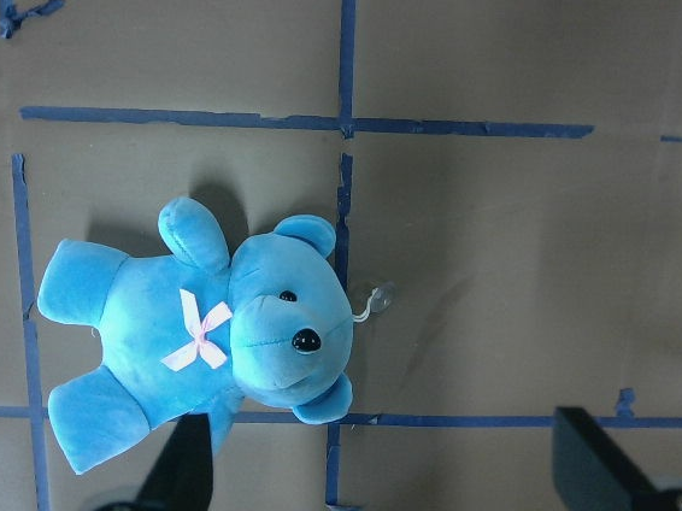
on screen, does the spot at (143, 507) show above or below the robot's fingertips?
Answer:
The spot at (143, 507) appears below the robot's fingertips in the frame.
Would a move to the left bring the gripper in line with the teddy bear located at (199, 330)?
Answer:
Yes
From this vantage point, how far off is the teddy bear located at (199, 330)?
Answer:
The depth is 37.9 centimetres.
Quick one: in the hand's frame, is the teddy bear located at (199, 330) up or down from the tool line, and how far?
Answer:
It's 3.8 centimetres down.
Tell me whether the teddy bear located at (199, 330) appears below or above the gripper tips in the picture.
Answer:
In the picture, the teddy bear located at (199, 330) is above the gripper tips.
